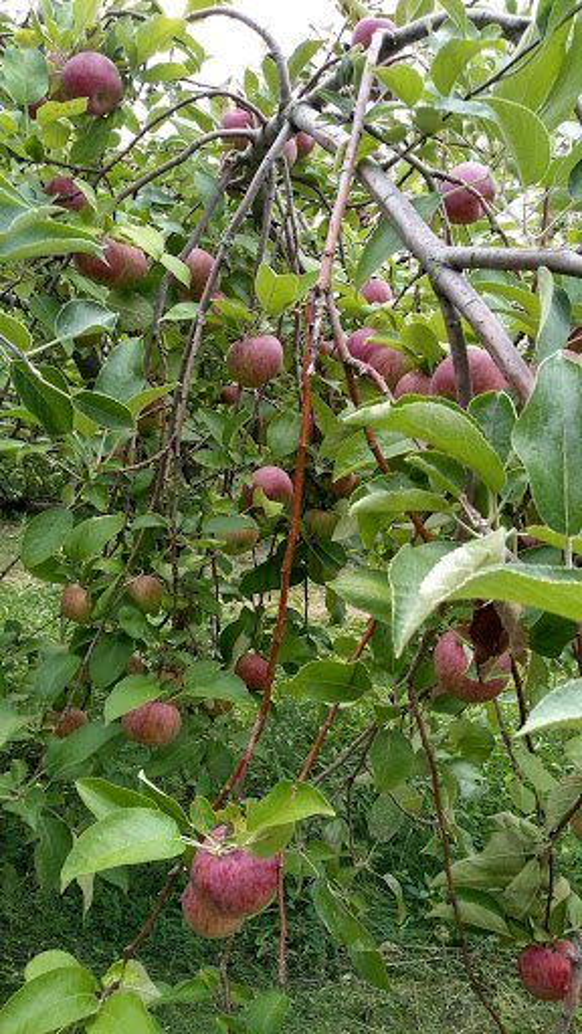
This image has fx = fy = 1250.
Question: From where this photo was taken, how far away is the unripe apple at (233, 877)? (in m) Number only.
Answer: 0.877

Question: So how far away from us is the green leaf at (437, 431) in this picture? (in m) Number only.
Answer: 0.746

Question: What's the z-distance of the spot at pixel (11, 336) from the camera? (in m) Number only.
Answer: 1.033

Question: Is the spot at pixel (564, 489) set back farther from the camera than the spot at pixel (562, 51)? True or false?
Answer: false

